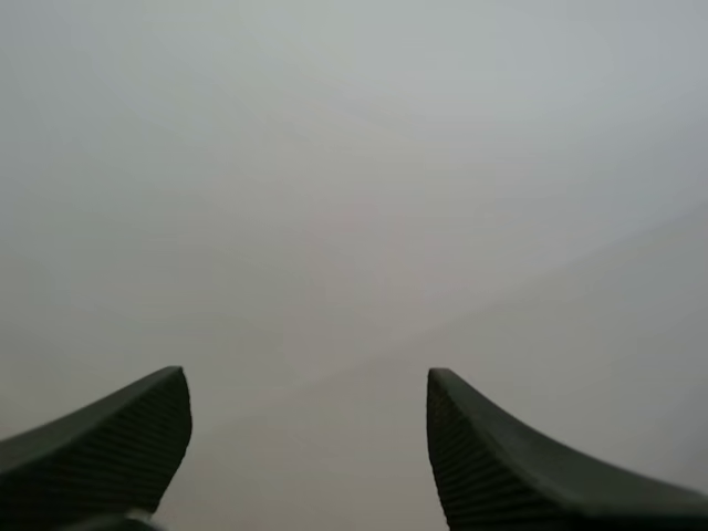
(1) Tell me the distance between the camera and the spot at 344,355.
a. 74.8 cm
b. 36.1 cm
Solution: b
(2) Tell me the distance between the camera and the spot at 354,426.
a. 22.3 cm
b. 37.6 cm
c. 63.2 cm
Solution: b
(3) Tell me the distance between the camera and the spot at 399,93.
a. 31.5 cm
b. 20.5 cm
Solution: a
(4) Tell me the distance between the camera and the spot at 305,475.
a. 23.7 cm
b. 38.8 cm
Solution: b
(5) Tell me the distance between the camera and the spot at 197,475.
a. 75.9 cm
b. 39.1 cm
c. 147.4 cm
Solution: b
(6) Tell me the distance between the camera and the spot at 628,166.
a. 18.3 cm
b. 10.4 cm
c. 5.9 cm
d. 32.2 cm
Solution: d
